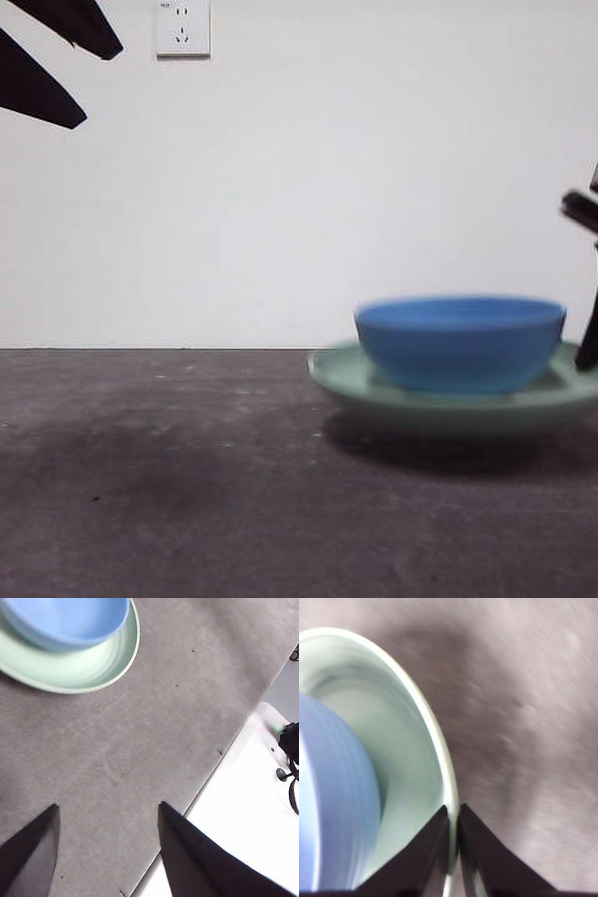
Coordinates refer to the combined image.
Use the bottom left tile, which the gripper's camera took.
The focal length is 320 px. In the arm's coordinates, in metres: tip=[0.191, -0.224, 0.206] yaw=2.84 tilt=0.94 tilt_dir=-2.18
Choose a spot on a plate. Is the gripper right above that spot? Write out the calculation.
Plate: pixel (55, 670)
Going straight down, the gripper lands at: (29, 873)
Gap right in the image ≈ 0.000 m
Gap up in the image ≈ 0.204 m
Image right, in the arm's axes = (cos(yaw), sin(yaw)) = (cos(2.84), sin(2.84)) = (-0.955, 0.297)
Image up, in the arm's axes = (-sin(yaw), cos(yaw)) = (-0.297, -0.955)
Move = gap right · image right + gap up · image up = 0.000 · (-0.955, 0.297) + 0.204 · (-0.297, -0.955) = (-0.061, -0.195) m
Target = tip + move = (0.191, -0.224) + (-0.061, -0.195) = (0.130, -0.419) m
Length of the move = √((-0.061)² + (-0.195)²) = 0.204 m
Lined up (within 0.02 m)? 0.204 ≥ 0.02, so no
